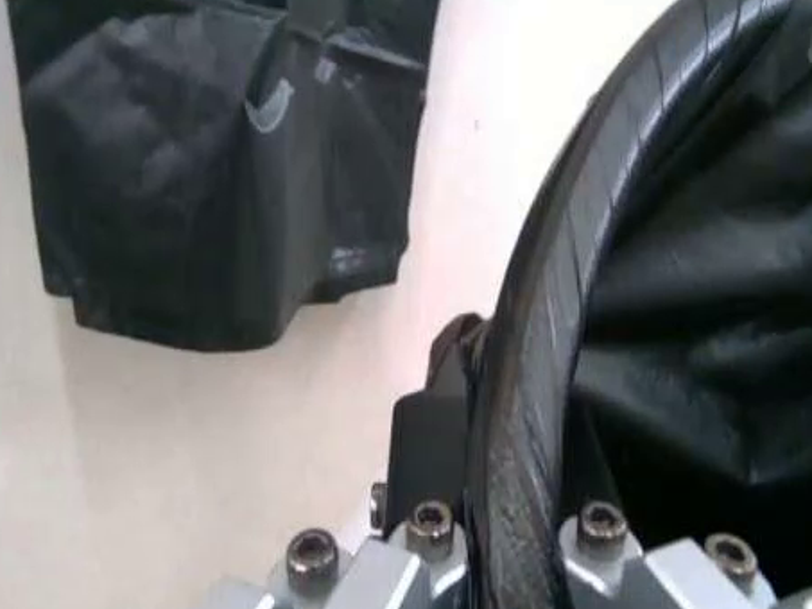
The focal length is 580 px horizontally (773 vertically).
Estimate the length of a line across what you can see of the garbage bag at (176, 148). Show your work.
Actual span: about 25.8 cm
Opposite edges: (29, 148), (413, 148)
Span in pixels = 413 - 29 = 384 px
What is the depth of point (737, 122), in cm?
13.4
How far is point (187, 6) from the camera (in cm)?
29.3
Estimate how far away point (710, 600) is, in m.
0.069
